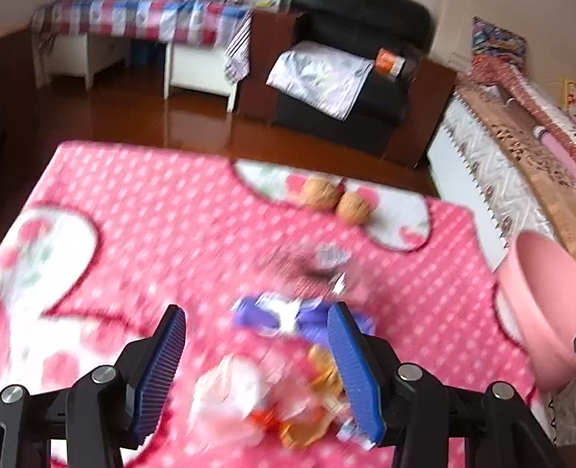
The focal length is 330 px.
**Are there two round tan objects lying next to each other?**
Yes, two round tan objects lie side by side toward the far edge of the pink cloth.

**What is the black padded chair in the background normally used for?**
It is normally used for sitting on.

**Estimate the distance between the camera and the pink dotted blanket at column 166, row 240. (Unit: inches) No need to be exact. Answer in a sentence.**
From where the picture was taken, the pink dotted blanket at column 166, row 240 is about 11 in away.

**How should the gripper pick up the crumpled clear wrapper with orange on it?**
Pinch it gently.

